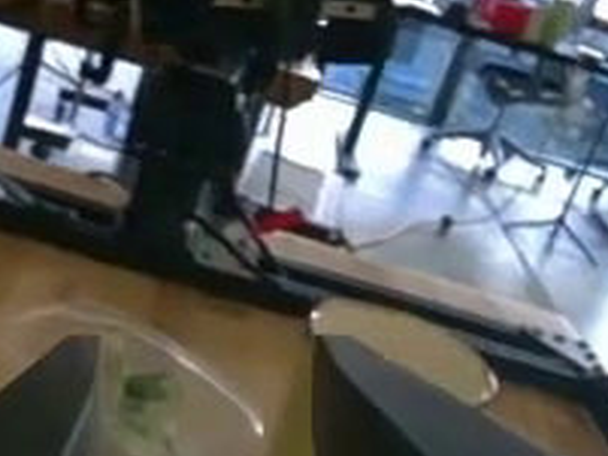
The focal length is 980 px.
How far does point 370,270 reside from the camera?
0.894 metres

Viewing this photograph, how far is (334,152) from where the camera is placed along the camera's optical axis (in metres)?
4.299

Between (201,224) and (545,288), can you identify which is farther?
(545,288)

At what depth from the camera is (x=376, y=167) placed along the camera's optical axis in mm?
4383

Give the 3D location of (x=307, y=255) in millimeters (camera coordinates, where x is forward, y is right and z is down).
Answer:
(867, 0, 23)

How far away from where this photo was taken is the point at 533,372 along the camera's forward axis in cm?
80.8

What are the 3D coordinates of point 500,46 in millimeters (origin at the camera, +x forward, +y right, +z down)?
(4385, 814, -773)

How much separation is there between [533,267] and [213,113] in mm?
3447

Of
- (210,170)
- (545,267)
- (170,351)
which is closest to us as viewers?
(170,351)

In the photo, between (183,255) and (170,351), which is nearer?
(170,351)

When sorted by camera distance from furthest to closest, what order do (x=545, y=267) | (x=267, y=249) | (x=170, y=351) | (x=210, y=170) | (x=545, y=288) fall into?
(x=545, y=267), (x=545, y=288), (x=267, y=249), (x=210, y=170), (x=170, y=351)

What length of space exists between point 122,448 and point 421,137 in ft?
13.985

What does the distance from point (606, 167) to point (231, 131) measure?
13.472 feet

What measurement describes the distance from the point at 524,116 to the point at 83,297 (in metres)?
4.025

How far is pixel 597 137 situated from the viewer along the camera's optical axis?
4.556 meters

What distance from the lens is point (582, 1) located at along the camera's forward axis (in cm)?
442.4

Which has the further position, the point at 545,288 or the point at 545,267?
the point at 545,267

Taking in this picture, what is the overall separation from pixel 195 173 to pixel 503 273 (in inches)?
124.41

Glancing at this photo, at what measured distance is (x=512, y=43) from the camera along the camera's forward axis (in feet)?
14.089

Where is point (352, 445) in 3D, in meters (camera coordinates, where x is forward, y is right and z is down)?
(0.098, 0.004, 0.021)

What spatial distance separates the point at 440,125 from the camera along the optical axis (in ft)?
14.978

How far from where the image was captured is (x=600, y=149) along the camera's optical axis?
4577 mm

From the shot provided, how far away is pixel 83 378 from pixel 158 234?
2.240 feet
